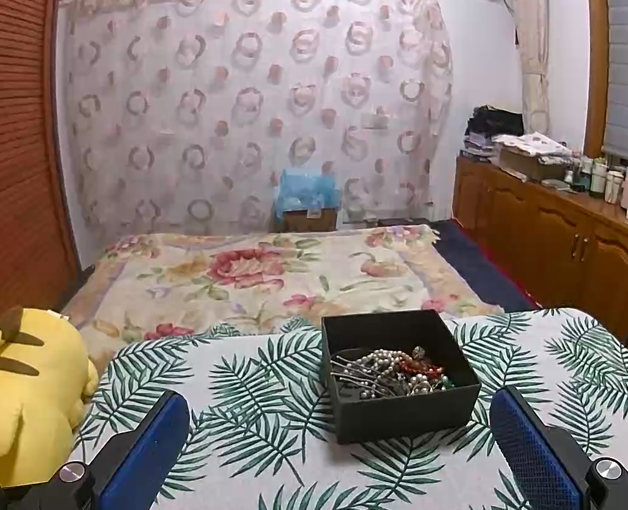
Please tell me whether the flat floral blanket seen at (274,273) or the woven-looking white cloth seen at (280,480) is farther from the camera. The flat floral blanket is farther.
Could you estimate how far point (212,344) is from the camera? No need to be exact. That's 43 cm.
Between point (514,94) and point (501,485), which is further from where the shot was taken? Point (514,94) is the more distant one.
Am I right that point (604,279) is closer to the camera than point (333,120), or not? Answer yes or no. Yes
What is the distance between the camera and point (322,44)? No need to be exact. About 190 cm.
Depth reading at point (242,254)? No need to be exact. 136 cm.
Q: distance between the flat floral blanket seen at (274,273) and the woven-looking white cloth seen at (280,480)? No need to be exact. I get 99 cm.
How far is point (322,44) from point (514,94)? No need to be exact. About 129 cm apart.
